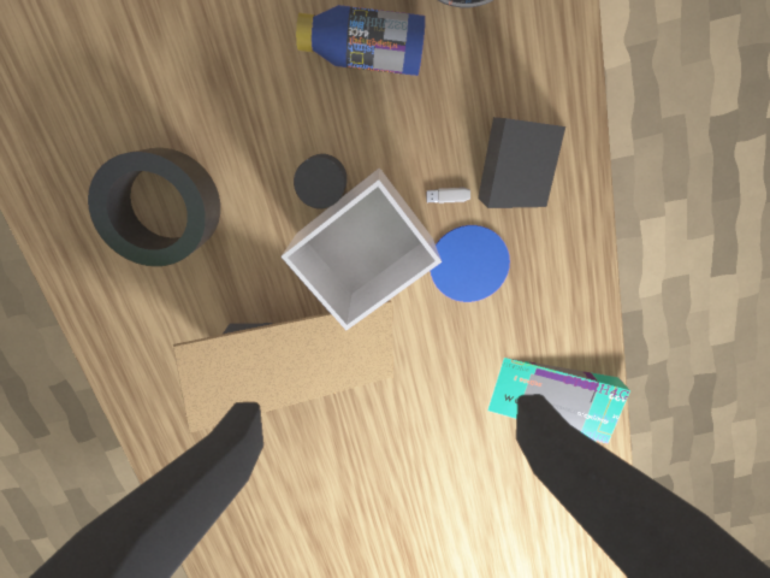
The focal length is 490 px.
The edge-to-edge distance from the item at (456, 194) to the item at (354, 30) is 11.0 cm.
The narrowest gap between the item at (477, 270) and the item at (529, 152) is 2.8 cm.
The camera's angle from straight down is 20 degrees.
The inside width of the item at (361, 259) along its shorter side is 8.5 cm.
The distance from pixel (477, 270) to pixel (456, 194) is 8.7 cm.
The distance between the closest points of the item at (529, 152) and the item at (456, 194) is 0.9 cm.
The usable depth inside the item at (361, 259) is 8.3 cm.
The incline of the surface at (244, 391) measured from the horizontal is 26 degrees.
